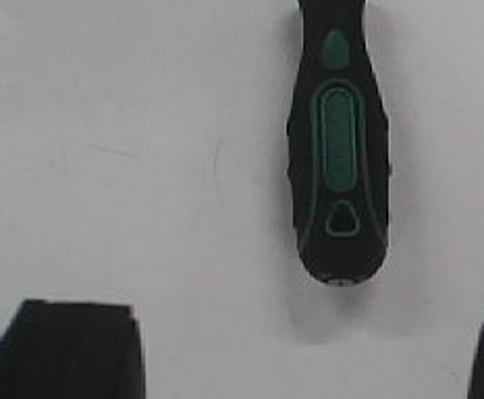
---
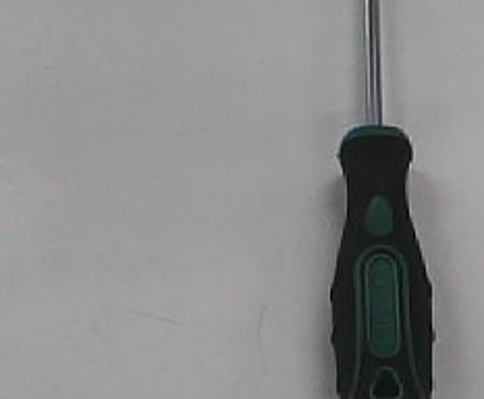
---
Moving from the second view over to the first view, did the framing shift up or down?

down

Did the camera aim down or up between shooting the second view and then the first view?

down

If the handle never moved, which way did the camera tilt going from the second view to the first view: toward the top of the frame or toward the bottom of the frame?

toward the bottom of the frame

